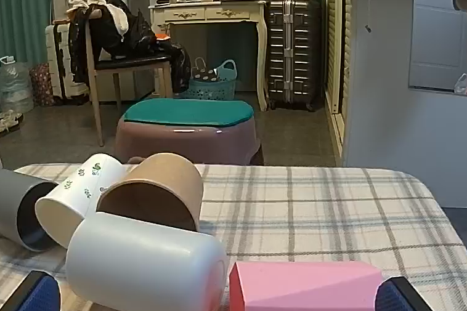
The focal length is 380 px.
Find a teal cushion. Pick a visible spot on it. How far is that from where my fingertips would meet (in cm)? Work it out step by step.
Where the fingertips would meet: pixel (222, 271), depth: about 12.9 cm
Teal cushion: pixel (156, 110), depth: about 91.0 cm
Ahead = object depth - fingertip depth = 91.0 - 12.9 = 78.1 cm
Right of the fingertips: about -15.5 cm
Down from the fingertips: about -17.2 cm
Straight-line distance = sqrt(ahead^2 + right^2 + down^2) = sqrt(78.1^2 + (-15.5)^2 + (-17.2)^2) = 81.5 cm
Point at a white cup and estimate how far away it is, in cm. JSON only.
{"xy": [73, 199], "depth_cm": 30.9}
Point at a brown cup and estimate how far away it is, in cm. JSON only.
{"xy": [156, 182], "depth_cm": 29.1}
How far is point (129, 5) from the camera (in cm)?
246.2
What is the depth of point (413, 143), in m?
1.192
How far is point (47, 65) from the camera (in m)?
2.825
